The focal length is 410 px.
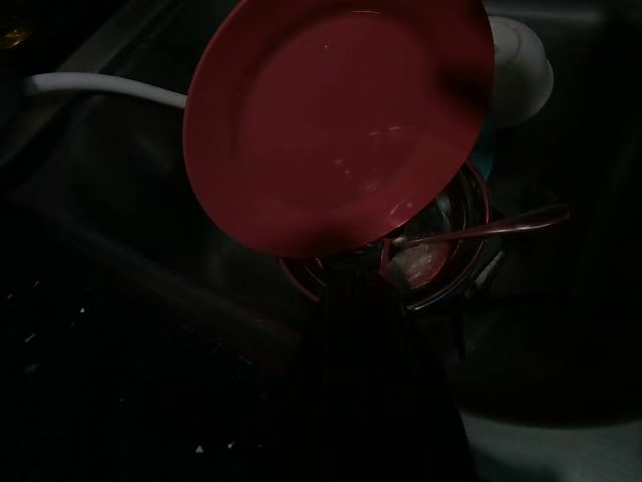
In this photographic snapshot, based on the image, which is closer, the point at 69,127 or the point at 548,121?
the point at 69,127

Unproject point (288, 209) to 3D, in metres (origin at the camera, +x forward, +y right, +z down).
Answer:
(0.273, -0.027, -0.021)

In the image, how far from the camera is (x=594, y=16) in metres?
0.406

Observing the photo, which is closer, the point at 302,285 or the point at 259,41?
the point at 259,41

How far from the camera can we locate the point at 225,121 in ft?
0.703

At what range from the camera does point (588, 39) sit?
401 mm

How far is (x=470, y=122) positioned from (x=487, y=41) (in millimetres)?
58

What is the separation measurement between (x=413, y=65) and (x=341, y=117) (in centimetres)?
5.2

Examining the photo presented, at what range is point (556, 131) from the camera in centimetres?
36.8

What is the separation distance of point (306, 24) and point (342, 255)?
0.159 metres

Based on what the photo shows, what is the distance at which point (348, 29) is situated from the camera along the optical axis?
216 millimetres

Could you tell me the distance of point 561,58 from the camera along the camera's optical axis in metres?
0.404

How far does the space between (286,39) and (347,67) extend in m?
0.040

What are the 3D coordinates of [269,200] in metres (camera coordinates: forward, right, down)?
(0.260, -0.038, -0.026)

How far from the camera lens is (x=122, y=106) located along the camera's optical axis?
265 millimetres

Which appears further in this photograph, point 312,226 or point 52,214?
point 312,226

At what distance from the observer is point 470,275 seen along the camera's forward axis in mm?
298

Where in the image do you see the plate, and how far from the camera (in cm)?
(336, 121), 25.0 cm
